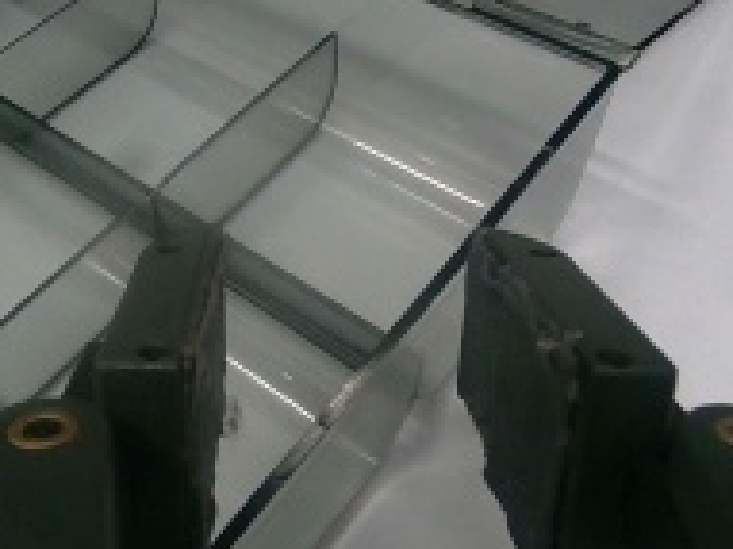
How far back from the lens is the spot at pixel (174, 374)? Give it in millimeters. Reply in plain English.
The spot at pixel (174, 374) is at a depth of 72 millimeters.
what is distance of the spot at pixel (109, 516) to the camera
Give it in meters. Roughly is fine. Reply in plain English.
The range from the camera to the spot at pixel (109, 516) is 0.06 meters.
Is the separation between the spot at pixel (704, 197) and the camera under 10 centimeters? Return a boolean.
False
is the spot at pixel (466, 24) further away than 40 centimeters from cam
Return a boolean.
False
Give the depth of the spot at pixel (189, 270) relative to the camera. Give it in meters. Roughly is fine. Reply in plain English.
The spot at pixel (189, 270) lies at roughly 0.09 meters from the camera.
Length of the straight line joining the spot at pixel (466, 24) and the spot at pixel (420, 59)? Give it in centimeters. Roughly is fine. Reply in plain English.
The distance separating the spot at pixel (466, 24) and the spot at pixel (420, 59) is roughly 2 centimeters.
